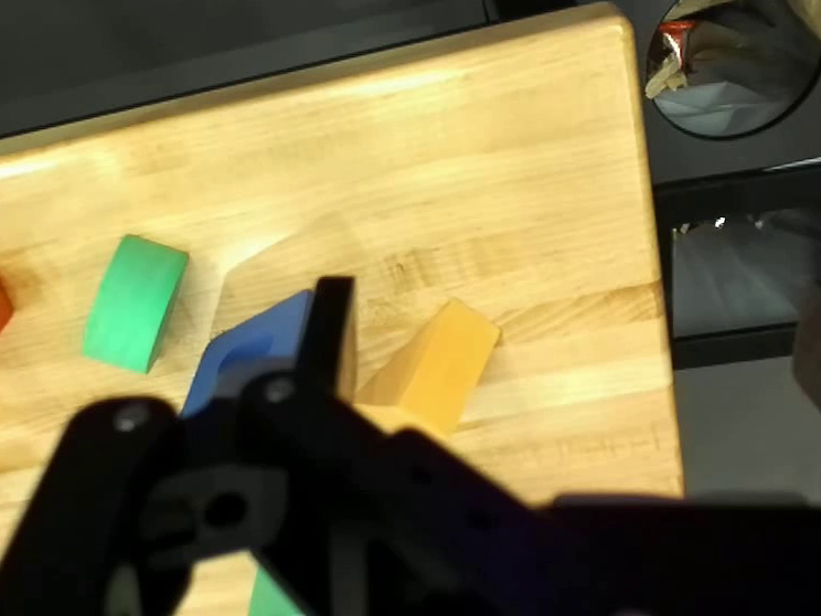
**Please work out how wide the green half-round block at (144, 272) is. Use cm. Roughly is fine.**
4

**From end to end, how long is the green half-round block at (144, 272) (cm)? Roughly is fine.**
7

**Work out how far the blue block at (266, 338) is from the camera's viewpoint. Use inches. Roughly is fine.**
18

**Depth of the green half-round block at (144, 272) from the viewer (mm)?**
439

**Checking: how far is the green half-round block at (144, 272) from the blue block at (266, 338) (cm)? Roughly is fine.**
8

